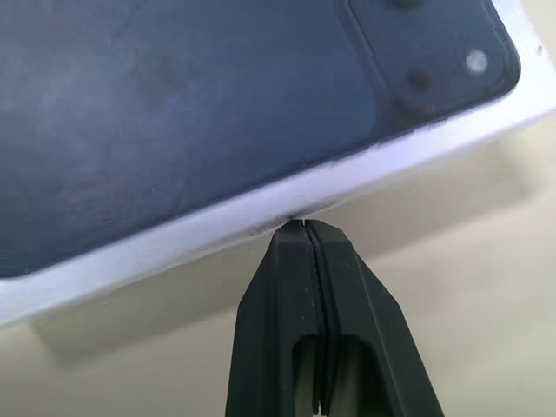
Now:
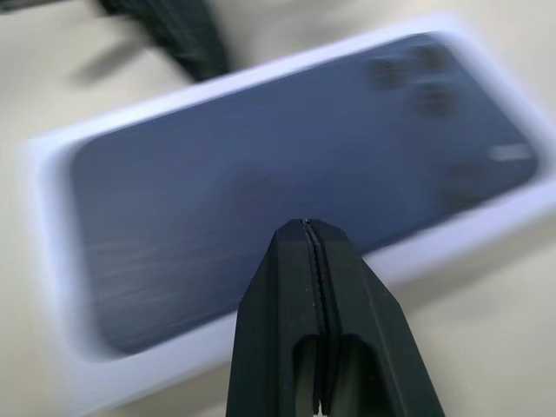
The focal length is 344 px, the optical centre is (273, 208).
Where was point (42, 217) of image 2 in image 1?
out of view
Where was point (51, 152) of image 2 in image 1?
out of view
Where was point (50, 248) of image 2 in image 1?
out of view
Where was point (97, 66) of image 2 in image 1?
out of view
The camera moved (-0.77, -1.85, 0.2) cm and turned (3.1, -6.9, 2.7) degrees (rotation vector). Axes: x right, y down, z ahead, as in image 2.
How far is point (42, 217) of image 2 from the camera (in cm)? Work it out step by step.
Match in image 1: out of view, so can't triangulate
Estimated depth ≈ 10.7 cm
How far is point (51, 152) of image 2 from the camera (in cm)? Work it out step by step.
Match in image 1: out of view, so can't triangulate
Estimated depth ≈ 11.5 cm
